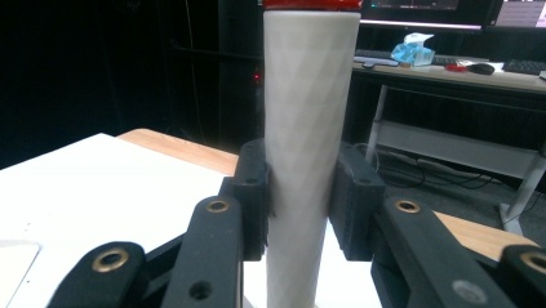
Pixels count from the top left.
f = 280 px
Operator: Need the farther of the spot at pixel (439,58) and the spot at pixel (23,269) from the camera.
(1) the spot at pixel (23,269)
(2) the spot at pixel (439,58)
Robot: 2
Operator: 4 cm — is the spot at pixel (254,218) closer than that to the camera?
(1) No
(2) Yes
Robot: 1
Operator: Give me the range from the camera to the spot at pixel (467,28).
(1) 123 cm
(2) 26 cm
(3) 267 cm
(4) 56 cm
Robot: 1
